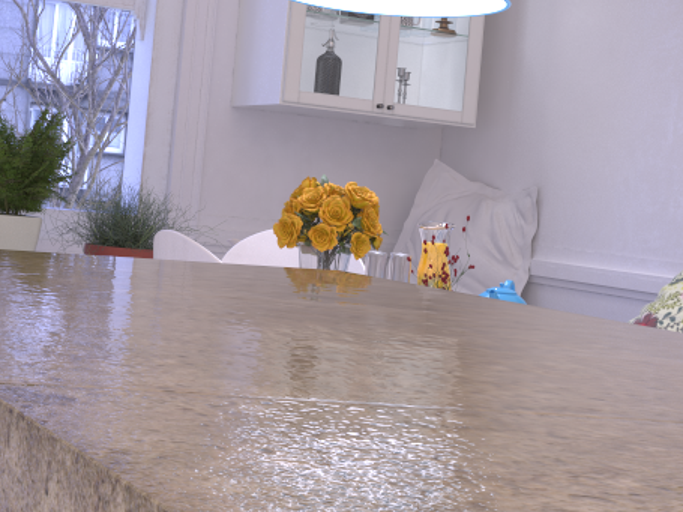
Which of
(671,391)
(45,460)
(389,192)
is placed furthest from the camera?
(389,192)

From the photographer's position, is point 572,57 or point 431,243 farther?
point 572,57

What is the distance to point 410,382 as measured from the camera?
626 mm

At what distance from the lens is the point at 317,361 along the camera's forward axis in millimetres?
671

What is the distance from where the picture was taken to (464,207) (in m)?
5.00

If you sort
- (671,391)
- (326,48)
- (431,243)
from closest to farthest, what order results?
(671,391) < (431,243) < (326,48)

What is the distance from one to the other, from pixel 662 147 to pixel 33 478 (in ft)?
13.3

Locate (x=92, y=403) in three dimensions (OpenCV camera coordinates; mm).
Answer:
(-90, 53, 480)

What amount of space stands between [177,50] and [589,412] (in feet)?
14.2

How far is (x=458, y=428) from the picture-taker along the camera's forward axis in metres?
0.51

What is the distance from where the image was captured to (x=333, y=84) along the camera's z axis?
463cm

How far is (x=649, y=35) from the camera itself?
4374 mm

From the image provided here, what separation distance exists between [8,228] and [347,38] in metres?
1.43

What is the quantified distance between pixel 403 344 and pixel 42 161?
3.31 meters

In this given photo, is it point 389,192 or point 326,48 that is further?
point 389,192

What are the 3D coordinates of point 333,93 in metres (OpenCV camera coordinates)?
(-0.03, -0.57, 4.64)

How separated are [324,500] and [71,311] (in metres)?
0.46

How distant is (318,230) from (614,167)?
75.1 inches

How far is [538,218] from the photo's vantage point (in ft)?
15.8

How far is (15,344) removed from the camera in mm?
619

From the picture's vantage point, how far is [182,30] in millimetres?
4771

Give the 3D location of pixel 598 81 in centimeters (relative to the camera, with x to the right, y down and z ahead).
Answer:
(87, -59, 458)

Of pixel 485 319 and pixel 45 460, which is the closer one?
pixel 45 460
